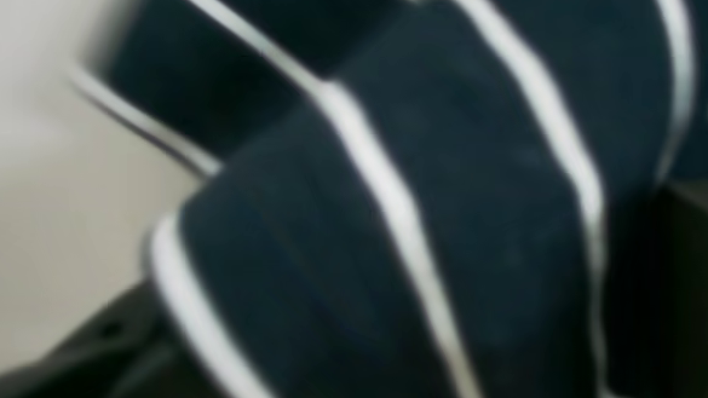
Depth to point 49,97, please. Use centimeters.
20
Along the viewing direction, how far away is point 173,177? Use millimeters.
186
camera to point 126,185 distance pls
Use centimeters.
20
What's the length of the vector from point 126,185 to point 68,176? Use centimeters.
2
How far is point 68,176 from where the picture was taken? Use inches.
8
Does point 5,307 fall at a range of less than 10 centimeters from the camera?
Nope.
